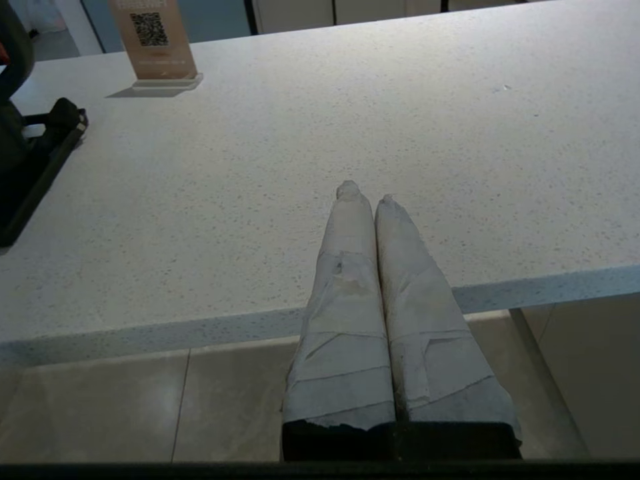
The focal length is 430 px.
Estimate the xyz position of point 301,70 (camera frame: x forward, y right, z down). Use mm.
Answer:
(628, -26, -248)

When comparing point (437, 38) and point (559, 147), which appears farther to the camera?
point (437, 38)

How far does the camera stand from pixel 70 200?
45.8 centimetres

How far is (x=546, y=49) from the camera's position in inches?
23.46

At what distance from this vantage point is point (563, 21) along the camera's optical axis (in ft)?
2.164

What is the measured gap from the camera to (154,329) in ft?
1.088

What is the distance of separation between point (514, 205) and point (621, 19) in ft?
1.669

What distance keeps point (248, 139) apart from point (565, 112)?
1.194 ft

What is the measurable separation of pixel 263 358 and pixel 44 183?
0.995 meters

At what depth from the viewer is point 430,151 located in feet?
1.472

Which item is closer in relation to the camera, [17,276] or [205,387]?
[17,276]

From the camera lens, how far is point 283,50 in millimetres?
690

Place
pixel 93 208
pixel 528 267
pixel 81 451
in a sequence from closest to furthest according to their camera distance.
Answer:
1. pixel 528 267
2. pixel 93 208
3. pixel 81 451

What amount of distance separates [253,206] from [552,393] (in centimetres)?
111.3

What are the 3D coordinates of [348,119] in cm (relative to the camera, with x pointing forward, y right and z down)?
(51.3, 3.4, -14.4)

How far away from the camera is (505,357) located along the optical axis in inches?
48.97

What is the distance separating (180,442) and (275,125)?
3.395 feet

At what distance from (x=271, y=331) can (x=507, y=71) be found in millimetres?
469

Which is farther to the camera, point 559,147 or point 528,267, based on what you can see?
point 559,147

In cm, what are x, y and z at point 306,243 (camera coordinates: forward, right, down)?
(37.2, -1.1, 0.3)

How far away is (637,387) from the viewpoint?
752 mm

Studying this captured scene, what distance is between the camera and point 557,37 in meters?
0.618

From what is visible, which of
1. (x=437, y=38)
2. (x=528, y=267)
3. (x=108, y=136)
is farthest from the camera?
(x=437, y=38)
